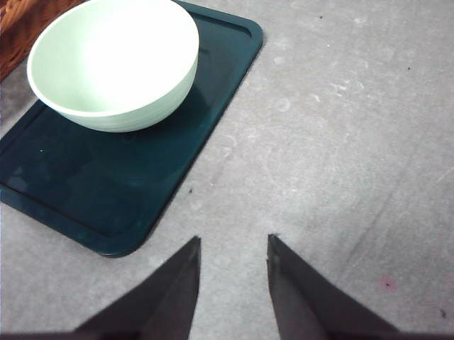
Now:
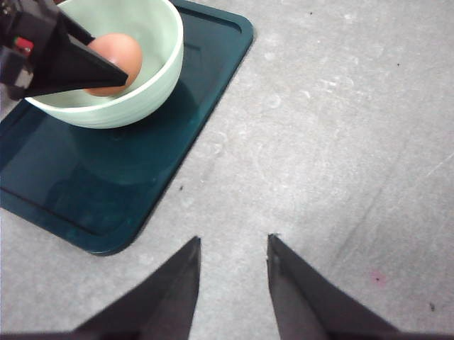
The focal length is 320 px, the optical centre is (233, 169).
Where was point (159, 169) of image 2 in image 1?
[169, 172]
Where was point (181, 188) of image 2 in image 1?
[190, 191]
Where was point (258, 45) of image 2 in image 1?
[268, 49]
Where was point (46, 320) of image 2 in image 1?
[57, 320]
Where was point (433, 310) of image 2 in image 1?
[444, 317]
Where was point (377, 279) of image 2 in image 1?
[387, 285]
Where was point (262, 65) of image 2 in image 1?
[272, 69]
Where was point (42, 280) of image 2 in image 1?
[54, 281]
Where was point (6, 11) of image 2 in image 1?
moved
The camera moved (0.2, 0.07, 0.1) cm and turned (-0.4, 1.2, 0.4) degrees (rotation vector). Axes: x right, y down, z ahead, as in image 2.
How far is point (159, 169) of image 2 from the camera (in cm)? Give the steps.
Match in image 1: (169, 172)
Lens distortion: small
Without the rotation = (169, 172) rotated by (0.4, -1.2, -0.4) degrees = (162, 170)
Disparity in x = 162 − 159 = 3 px, too small to triangulate
Depth ≈ 26.1 cm
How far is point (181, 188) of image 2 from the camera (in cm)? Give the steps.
Match in image 1: (190, 191)
Lens distortion: small
Without the rotation = (190, 191) rotated by (0.4, -1.2, -0.4) degrees = (183, 189)
Disparity in x = 183 − 181 = 2 px, too small to triangulate
Depth ≈ 25.8 cm
